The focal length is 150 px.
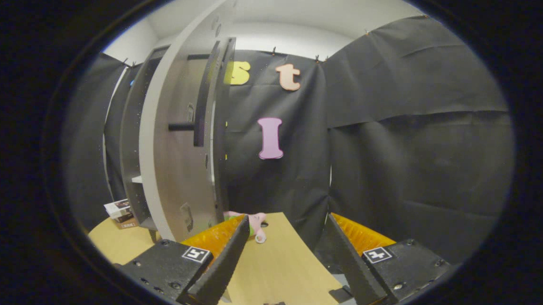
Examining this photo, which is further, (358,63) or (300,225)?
(300,225)

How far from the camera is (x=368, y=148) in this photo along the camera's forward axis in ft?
2.09

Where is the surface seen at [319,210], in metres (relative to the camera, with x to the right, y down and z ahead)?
(0.351, 0.495, 1.021)

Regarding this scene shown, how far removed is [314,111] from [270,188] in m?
0.69

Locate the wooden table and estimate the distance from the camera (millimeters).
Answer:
(272, 269), 380 millimeters

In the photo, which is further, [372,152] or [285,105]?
[285,105]

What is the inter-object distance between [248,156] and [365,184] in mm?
745

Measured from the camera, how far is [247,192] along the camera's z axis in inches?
40.91

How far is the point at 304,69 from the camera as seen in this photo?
39.44 inches

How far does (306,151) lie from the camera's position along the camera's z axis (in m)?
1.02

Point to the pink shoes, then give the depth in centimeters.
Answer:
(258, 221), 69.7 centimeters

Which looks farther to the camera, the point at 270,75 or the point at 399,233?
the point at 270,75

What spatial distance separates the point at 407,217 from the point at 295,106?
39.04 inches

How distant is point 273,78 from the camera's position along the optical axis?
1.00 metres

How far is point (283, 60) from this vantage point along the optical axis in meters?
1.00

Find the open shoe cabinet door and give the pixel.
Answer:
[182,150]

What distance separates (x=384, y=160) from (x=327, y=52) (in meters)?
1.21

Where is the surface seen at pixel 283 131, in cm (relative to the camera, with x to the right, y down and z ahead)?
(7.7, -16.1, 102.0)

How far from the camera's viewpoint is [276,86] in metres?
1.00

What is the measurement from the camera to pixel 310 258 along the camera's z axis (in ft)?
1.39
